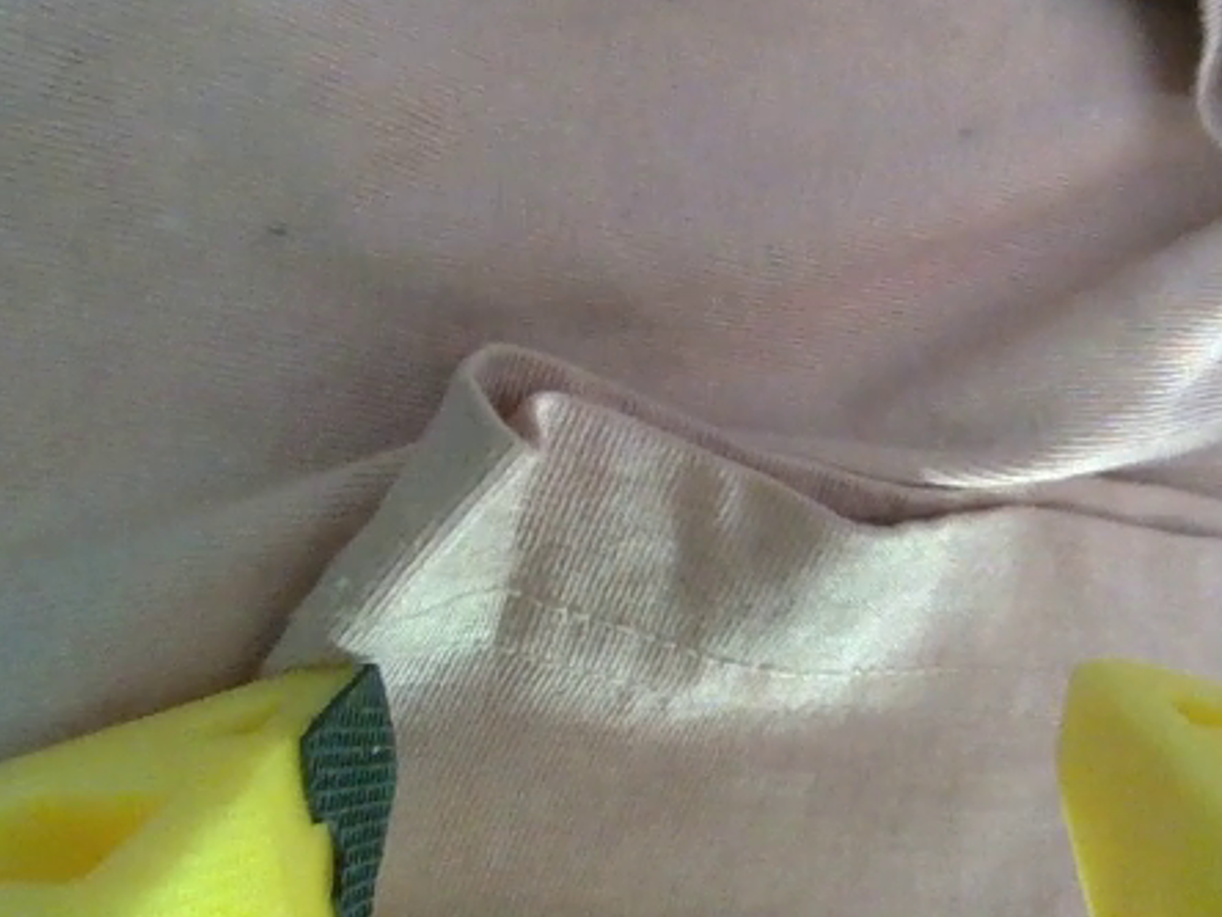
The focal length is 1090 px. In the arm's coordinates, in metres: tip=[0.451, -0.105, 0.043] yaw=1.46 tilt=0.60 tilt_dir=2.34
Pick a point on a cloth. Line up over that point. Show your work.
Cloth: pixel (1014, 83)
Spot straight below the gripper: (651, 657)
Error right in the image: about 0.045 m
Error up in the image: about 0.061 m
Image right, in the arm's axes = (cos(yaw), sin(yaw)) = (cos(1.46), sin(1.46)) = (0.111, 0.994)
Image up, in the arm's axes = (-sin(yaw), cos(yaw)) = (-0.994, 0.111)
Move = error right * image right + error up * image up = 0.045 * (0.111, 0.994) + 0.061 * (-0.994, 0.111) = (-0.056, 0.052) m
Target = tip + move = (0.451, -0.105) + (-0.056, 0.052) = (0.395, -0.053) m
Distance to move = sqrt((-0.056)^2 + 0.052^2) = 0.076 m
Lined up already (within 0.02 m)? 0.076 >= 0.02, so no
